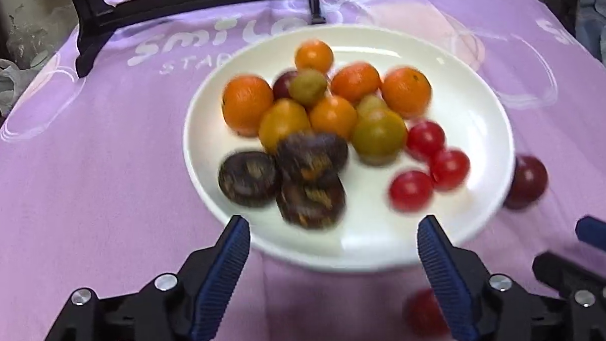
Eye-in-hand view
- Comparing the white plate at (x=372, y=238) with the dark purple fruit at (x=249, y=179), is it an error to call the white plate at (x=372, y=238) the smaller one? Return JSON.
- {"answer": "yes"}
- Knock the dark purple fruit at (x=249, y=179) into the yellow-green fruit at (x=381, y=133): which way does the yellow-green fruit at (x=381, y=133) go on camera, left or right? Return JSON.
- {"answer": "right"}
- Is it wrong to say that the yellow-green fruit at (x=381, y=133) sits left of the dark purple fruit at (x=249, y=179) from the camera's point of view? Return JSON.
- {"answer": "yes"}
